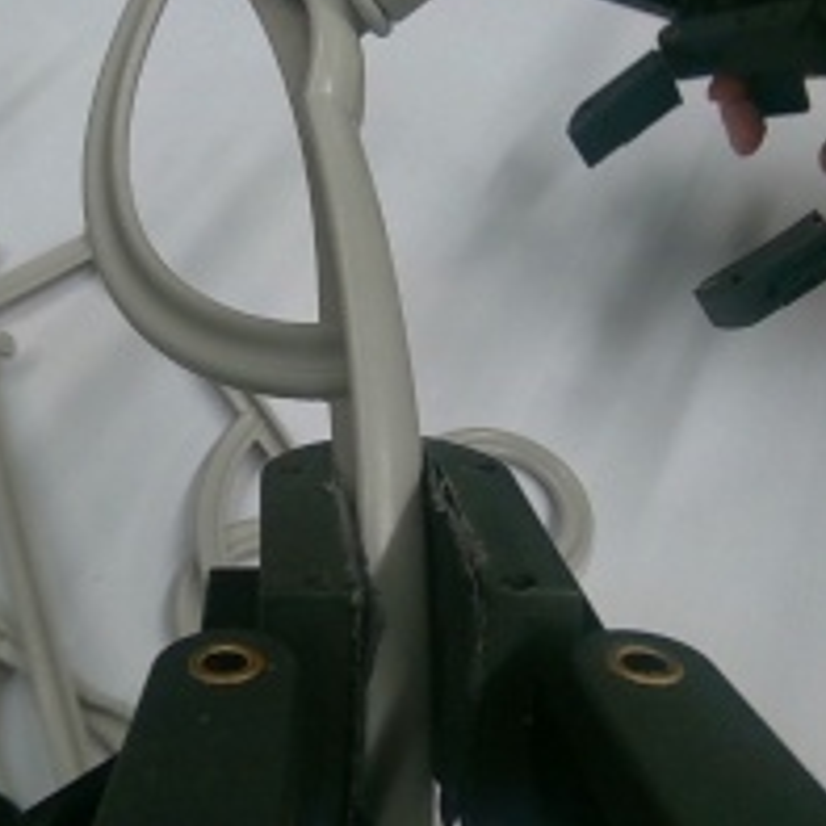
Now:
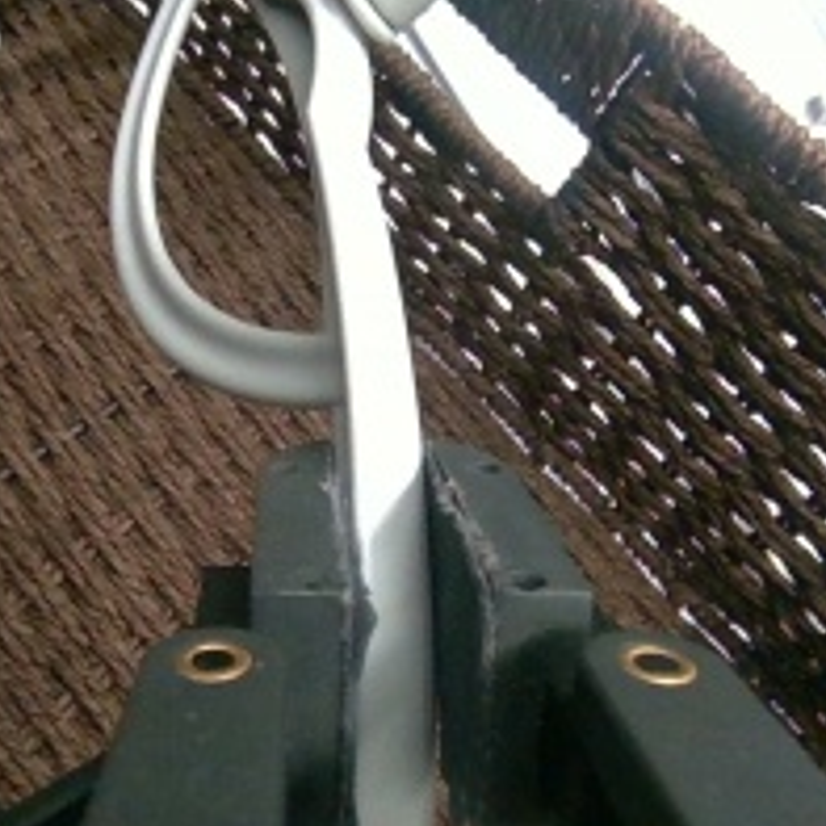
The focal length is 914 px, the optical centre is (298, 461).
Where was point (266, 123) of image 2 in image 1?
out of view
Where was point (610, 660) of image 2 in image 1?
on the gripper
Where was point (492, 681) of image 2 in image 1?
on the gripper
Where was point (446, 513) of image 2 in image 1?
on the gripper
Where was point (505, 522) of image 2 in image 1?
on the gripper
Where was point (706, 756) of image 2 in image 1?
on the gripper
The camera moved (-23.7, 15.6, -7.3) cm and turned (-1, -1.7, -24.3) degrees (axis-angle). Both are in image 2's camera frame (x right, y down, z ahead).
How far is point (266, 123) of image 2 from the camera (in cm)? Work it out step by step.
Same point in image 1: out of view, so can't triangulate
Depth: about 27.3 cm
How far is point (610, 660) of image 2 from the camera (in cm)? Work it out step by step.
Same point in image 1: it moves with the camera, so can't triangulate
Depth: about 7.1 cm
